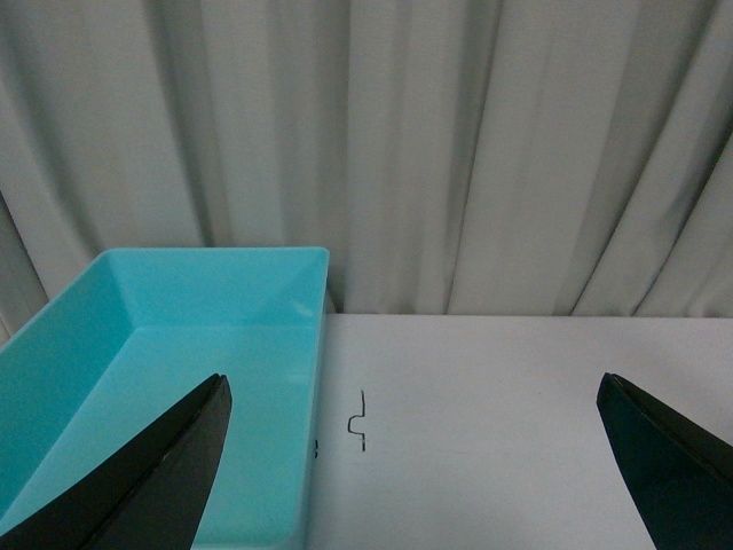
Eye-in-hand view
Give the straight-line distance between the teal open box at (x=218, y=252) and the tool tip. I need it in centimetres. Write numbers in words. Forty-two centimetres.
